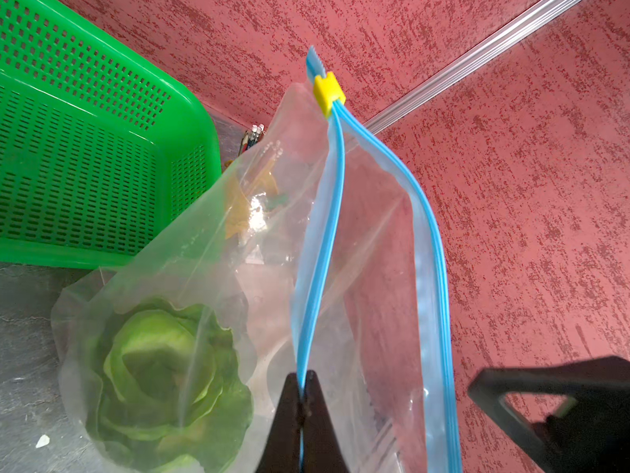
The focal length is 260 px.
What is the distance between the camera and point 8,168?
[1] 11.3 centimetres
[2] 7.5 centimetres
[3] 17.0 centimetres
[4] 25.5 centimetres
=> [4]
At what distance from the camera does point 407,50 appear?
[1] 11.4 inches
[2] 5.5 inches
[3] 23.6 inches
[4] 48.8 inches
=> [3]
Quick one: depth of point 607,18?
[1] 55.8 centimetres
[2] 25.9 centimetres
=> [1]
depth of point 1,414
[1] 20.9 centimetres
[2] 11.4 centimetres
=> [1]
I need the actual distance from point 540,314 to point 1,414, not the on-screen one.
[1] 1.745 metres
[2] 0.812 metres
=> [2]
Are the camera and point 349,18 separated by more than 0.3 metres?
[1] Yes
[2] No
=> [1]
